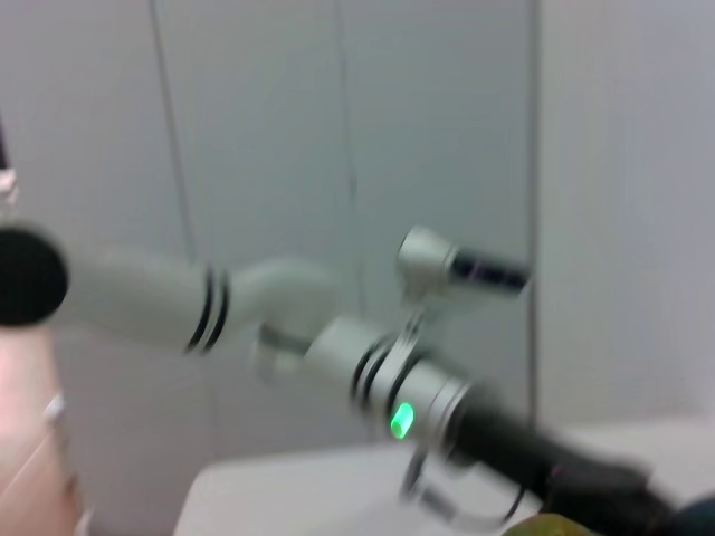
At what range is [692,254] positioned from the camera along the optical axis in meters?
0.814

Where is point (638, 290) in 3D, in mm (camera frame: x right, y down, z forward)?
(391, 28, 972)

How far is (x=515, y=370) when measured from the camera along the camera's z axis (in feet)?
5.031

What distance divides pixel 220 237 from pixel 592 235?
0.762 metres

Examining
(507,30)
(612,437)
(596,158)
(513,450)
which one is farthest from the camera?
(507,30)

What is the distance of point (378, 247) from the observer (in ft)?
4.788

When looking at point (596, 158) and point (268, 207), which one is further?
point (268, 207)

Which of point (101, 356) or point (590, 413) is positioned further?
point (101, 356)

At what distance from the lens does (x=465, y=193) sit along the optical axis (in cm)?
142.6

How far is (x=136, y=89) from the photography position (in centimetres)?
136.7

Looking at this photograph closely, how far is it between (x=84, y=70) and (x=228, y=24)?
304mm

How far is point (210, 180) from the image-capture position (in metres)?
1.419

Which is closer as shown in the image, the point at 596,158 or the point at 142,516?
the point at 596,158

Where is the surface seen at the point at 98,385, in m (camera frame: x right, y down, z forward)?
(-0.622, 0.269, 1.594)

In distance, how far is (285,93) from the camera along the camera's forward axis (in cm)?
136.9

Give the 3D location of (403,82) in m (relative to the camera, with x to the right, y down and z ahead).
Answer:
(0.078, -0.380, 1.363)

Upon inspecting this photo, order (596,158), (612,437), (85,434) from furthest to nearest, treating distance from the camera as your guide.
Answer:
(85,434), (596,158), (612,437)

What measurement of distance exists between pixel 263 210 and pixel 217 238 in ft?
0.387

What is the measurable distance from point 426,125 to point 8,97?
33.22 inches

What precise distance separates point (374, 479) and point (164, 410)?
1009 mm

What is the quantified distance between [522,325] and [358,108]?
0.594 metres

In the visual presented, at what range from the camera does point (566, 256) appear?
1.263 meters

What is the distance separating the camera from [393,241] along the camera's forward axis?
1455 mm
